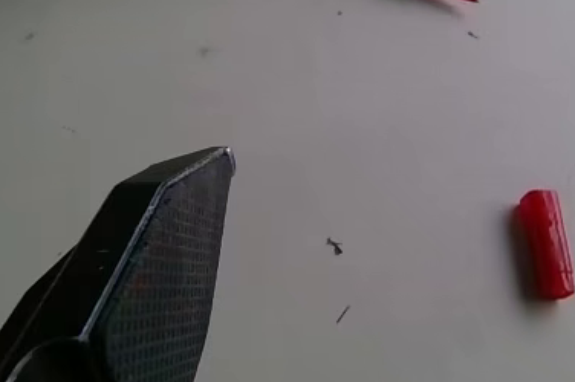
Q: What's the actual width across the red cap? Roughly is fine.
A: The red cap is roughly 12 millimeters across.
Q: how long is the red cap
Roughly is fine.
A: The overall length of the red cap works out to 34 millimeters.
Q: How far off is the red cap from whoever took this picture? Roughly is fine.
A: The distance between the lens and the red cap is 176 millimeters.
